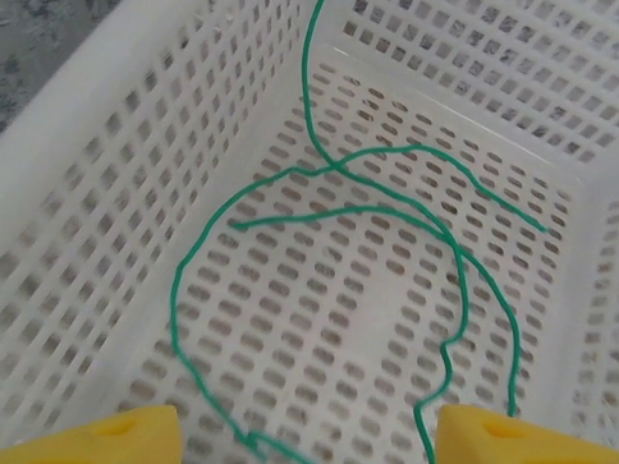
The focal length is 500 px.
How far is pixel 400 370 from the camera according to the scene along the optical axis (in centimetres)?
23.3

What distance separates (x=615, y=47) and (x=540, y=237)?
102mm

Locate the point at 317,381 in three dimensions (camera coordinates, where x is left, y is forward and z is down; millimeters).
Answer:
(-4, 222, 67)

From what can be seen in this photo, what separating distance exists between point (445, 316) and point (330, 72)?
150 mm

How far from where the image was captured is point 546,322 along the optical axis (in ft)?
0.858

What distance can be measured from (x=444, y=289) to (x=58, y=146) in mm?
189

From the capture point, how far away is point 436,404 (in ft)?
0.756

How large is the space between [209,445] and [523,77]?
244 millimetres

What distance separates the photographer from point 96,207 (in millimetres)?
163

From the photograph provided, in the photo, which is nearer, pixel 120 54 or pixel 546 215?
pixel 120 54

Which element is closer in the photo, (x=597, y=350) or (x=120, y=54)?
(x=120, y=54)

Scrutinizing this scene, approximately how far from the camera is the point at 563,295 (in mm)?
269

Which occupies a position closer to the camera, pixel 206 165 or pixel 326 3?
pixel 206 165

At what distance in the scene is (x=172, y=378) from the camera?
8.20 inches

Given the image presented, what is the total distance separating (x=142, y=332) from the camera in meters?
0.211

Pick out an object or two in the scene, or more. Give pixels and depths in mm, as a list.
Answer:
- white basket (78, 194): 151 mm

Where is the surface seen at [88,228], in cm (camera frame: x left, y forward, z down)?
(7.2, 16.3, -0.1)

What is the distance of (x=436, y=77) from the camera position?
29.0cm
